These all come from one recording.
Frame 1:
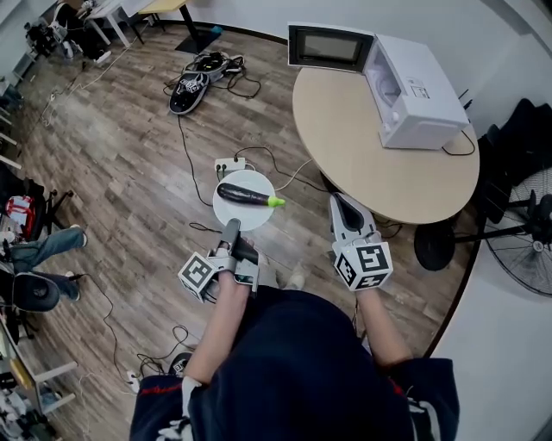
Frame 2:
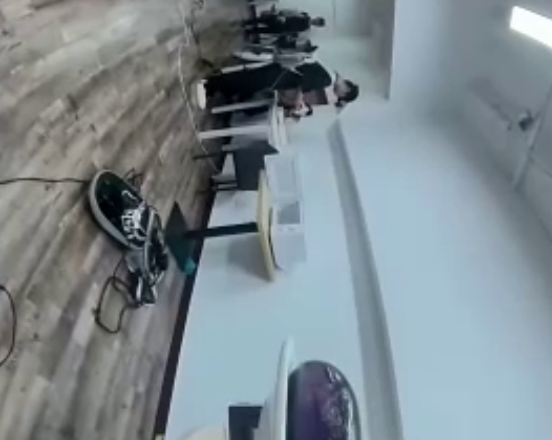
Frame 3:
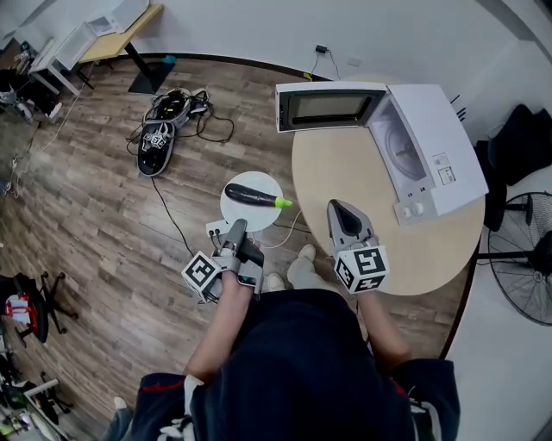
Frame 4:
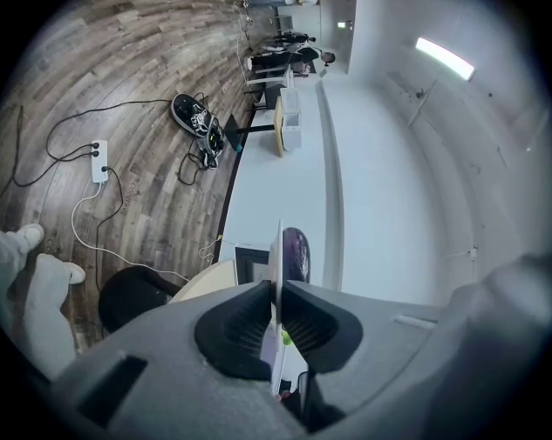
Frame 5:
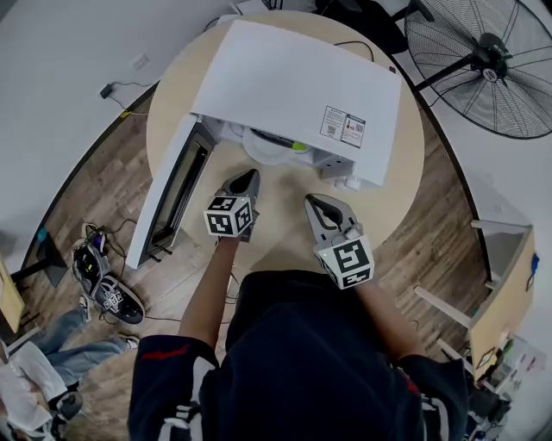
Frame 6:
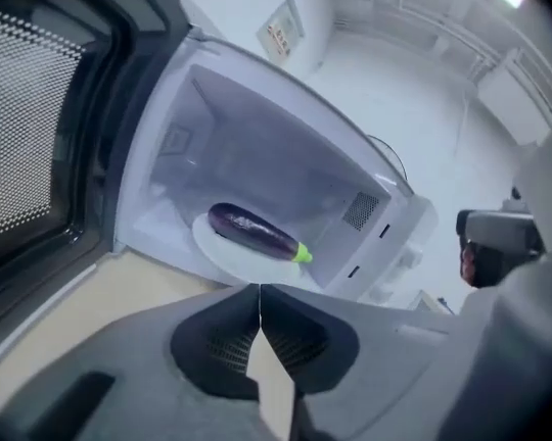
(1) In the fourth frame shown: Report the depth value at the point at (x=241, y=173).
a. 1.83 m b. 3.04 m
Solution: a
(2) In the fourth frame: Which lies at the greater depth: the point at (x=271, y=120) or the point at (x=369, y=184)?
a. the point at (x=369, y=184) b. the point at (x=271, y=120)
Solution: b
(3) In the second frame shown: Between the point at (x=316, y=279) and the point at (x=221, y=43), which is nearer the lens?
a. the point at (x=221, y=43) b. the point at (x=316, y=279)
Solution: b
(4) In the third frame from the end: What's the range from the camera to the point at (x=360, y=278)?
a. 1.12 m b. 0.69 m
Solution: a
